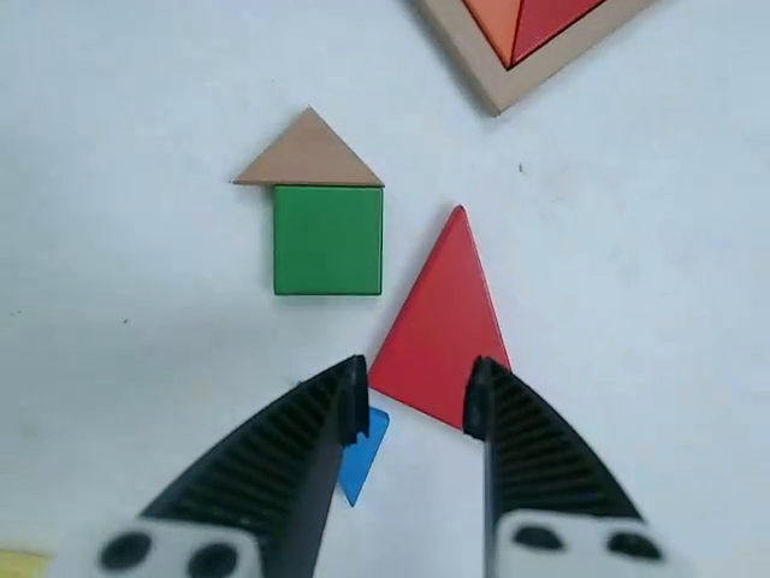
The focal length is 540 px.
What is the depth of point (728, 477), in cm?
21.1
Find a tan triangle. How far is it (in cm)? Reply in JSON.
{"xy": [311, 155], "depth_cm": 17.4}
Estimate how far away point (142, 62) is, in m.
0.172
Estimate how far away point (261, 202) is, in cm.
18.1
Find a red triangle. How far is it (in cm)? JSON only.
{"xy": [439, 326], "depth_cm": 18.5}
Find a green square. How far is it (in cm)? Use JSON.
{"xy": [327, 239], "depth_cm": 17.7}
